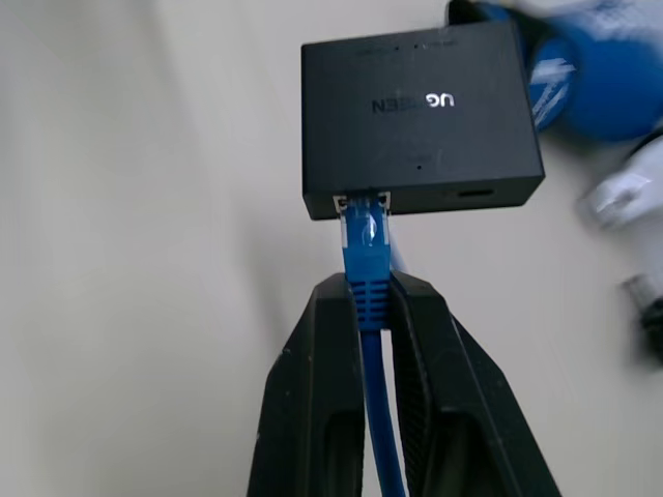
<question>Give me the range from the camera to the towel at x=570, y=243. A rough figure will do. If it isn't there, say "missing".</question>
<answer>missing</answer>
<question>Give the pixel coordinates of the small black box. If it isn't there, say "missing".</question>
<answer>x=420, y=119</answer>
